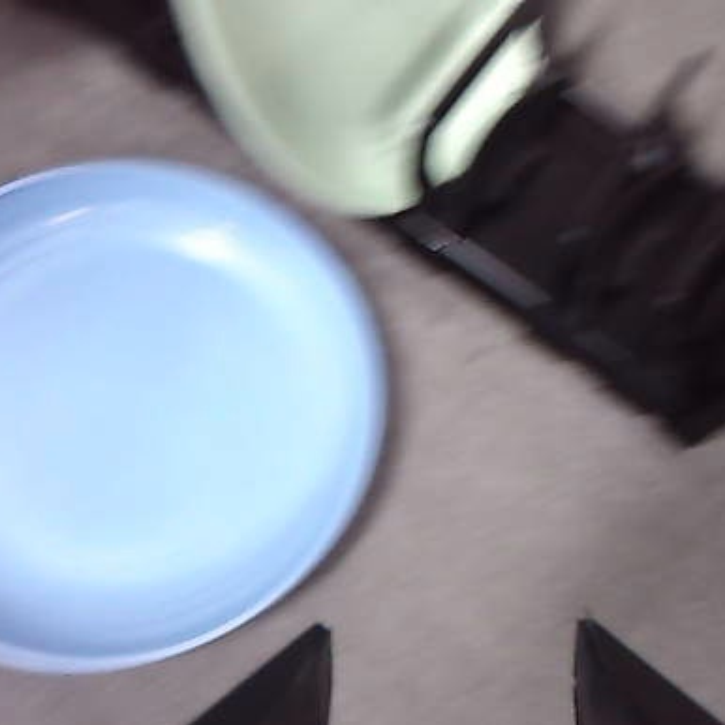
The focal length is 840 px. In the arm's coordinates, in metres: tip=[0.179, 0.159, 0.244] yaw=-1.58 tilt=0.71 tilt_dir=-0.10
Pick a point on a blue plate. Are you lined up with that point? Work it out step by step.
Blue plate: pixel (106, 404)
Spot straight below the gripper: (399, 711)
Gap right in the picture ≈ -0.124 m
Gap up in the picture ≈ 0.117 m
Picture right, in the arm's axes = (cos(yaw), sin(yaw)) = (cos(-1.58), sin(-1.58)) = (-0.009, -1.000)
Picture up, in the arm's axes = (-sin(yaw), cos(yaw)) = (1.000, -0.009)
Move = gap right × picture right + gap up × picture up = -0.124 × (-0.009, -1.000) + 0.117 × (1.000, -0.009) = (0.118, 0.123) m
New position = tip + move = (0.179, 0.159) + (0.118, 0.123) = (0.297, 0.282) m
Distance to move = √(0.118² + 0.123²) = 0.170 m
Lined up (within 0.02 m)? 0.170 ≥ 0.02, so no
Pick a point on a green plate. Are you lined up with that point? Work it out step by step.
Green plate: pixel (342, 85)
Spot straight below the gripper: (399, 711)
Gap right in the picture ≈ -0.034 m
Gap up in the picture ≈ 0.246 m
Picture right, in the arm's axes = (cos(yaw), sin(yaw)) = (cos(-1.58), sin(-1.58)) = (-0.009, -1.000)
Picture up, in the arm's axes = (-sin(yaw), cos(yaw)) = (1.000, -0.009)
Move = gap right × picture right + gap up × picture up = -0.034 × (-0.009, -1.000) + 0.246 × (1.000, -0.009) = (0.246, 0.032) m
New position = tip + move = (0.179, 0.159) + (0.246, 0.032) = (0.425, 0.191) m
Distance to move = √(0.246² + 0.032²) = 0.248 m
Lined up (within 0.02 m)? 0.248 ≥ 0.02, so no
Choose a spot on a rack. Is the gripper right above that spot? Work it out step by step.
Rack: pixel (643, 282)
Spot straight below the gripper: (399, 711)
Gap right in the picture ≈ 0.105 m
Gap up in the picture ≈ 0.190 m
Picture right, in the arm's axes = (cos(yaw), sin(yaw)) = (cos(-1.58), sin(-1.58)) = (-0.009, -1.000)
Picture up, in the arm's axes = (-sin(yaw), cos(yaw)) = (1.000, -0.009)
Move = gap right × picture right + gap up × picture up = 0.105 × (-0.009, -1.000) + 0.190 × (1.000, -0.009) = (0.189, -0.107) m
New position = tip + move = (0.179, 0.159) + (0.189, -0.107) = (0.368, 0.052) m
Distance to move = √(0.189² + (-0.107)²) = 0.217 m
Lined up (within 0.02 m)? 0.217 ≥ 0.02, so no
